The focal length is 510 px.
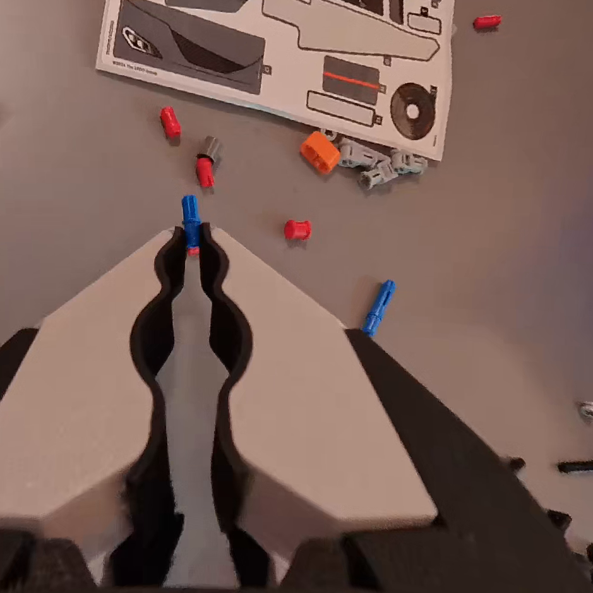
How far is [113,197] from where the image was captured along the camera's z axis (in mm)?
164

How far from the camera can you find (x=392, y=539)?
0.066 metres

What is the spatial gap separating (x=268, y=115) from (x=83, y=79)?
0.072 metres

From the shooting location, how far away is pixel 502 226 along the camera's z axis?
0.839ft

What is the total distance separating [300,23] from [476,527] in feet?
0.639

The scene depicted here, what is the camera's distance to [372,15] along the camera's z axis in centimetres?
22.3

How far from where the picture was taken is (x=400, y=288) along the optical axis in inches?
8.70

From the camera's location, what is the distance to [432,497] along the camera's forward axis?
2.84 inches

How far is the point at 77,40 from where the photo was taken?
0.537ft

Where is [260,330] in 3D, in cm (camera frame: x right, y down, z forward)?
(-0.8, 0.6, 9.5)

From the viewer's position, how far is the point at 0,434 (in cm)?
6.7

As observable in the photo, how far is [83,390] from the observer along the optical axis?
7.6cm

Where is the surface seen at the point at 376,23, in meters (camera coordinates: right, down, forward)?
(0.031, -0.116, 0.224)

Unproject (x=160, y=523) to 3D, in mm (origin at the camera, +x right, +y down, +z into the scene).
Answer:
(-44, 71, 156)
